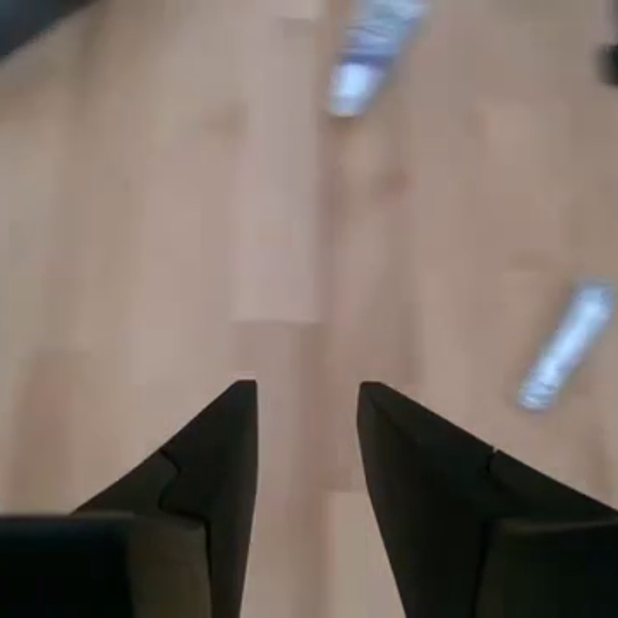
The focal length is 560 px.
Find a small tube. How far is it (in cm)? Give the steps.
Pixel: (589, 315)
Edges: (533, 409), (605, 284)
Span in the image = √((605 − 533)² + (409 − 284)²) = 144 px
Actual span ≈ 7.5 cm
Distance from the camera = focal length × actual span / span in the image = 560 × 7.5 / 144 = 29.2 cm
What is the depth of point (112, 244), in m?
0.28
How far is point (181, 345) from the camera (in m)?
0.27
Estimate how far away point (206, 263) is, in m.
0.28
